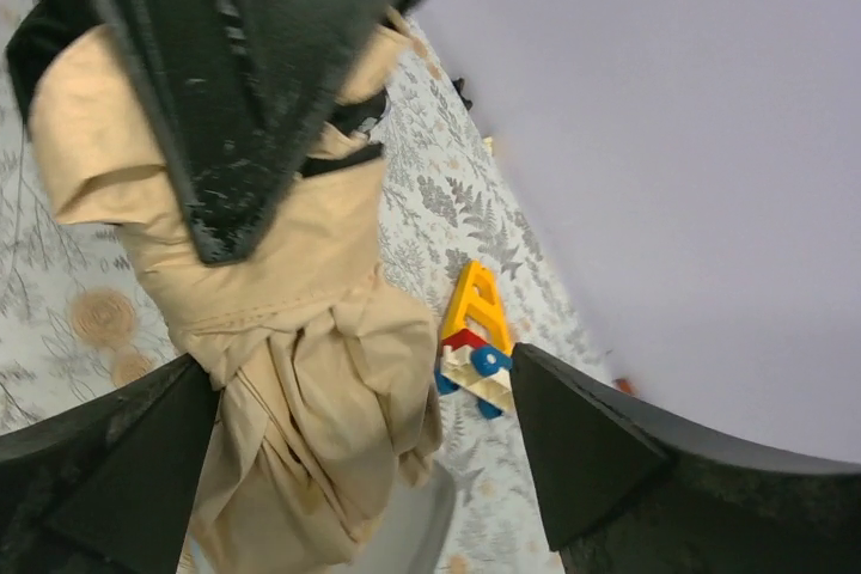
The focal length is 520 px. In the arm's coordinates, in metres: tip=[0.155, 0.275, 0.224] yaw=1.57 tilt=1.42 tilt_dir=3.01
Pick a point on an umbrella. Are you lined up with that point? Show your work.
Umbrella: pixel (299, 360)
Spot straight below the gripper: (364, 356)
Offset right in the picture ≈ -0.025 m
Offset up in the picture ≈ -0.009 m
Picture right, in the arm's axes = (cos(yaw), sin(yaw)) = (cos(1.57), sin(1.57)) = (0.001, 1.000)
Picture up, in the arm's axes = (-sin(yaw), cos(yaw)) = (-1.000, 0.001)
Move = offset right × picture right + offset up × picture up = -0.025 × (0.001, 1.000) + (-0.009) × (-1.000, 0.001) = (0.009, -0.025) m
Target = tip + move = (0.155, 0.275) + (0.009, -0.025) = (0.164, 0.250) m
Distance to move = √(0.009² + (-0.025)²) = 0.027 m
Lined up (within 0.02 m)? 0.027 ≥ 0.02, so no
